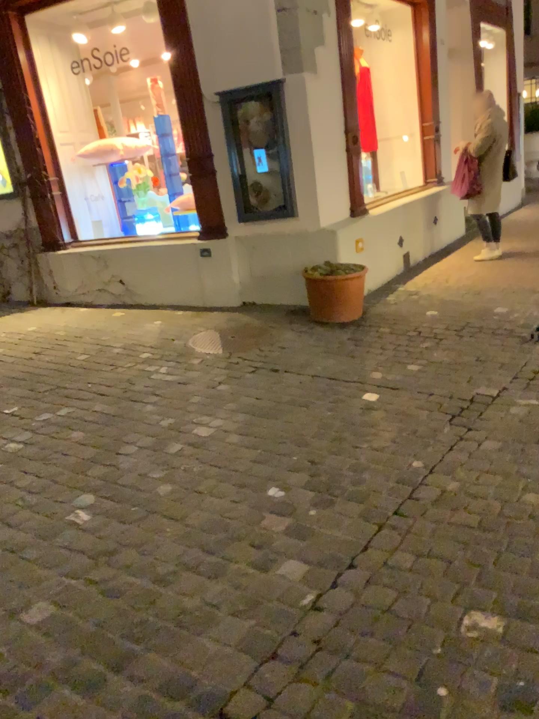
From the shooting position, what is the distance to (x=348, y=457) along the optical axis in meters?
2.69

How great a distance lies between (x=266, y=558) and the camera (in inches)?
81.1

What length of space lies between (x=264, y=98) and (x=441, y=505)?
372 cm

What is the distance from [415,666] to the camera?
1.56 metres

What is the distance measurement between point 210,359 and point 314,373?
0.83 metres

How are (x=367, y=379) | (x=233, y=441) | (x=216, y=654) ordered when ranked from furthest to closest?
(x=367, y=379) → (x=233, y=441) → (x=216, y=654)

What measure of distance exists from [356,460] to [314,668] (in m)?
1.15

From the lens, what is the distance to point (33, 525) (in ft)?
7.82

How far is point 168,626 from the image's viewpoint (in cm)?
180

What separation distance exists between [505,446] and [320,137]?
126 inches

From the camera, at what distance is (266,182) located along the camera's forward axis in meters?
4.97

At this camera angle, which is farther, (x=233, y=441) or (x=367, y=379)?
(x=367, y=379)

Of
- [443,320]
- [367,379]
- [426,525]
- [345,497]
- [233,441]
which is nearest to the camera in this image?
[426,525]

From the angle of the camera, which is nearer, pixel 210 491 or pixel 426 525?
pixel 426 525

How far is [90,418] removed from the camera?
11.0 ft

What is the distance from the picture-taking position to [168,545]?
218 centimetres

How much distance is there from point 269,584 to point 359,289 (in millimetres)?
3118

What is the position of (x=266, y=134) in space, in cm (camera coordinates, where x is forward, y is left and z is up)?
(482, 1, 179)

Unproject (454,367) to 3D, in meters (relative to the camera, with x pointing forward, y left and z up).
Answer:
(3.55, -1.13, -0.10)

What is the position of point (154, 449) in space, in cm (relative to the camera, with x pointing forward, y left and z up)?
(293, 57, -49)

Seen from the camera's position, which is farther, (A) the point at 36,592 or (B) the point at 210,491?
(B) the point at 210,491

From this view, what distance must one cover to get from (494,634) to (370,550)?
521mm

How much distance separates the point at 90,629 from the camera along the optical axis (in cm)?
182
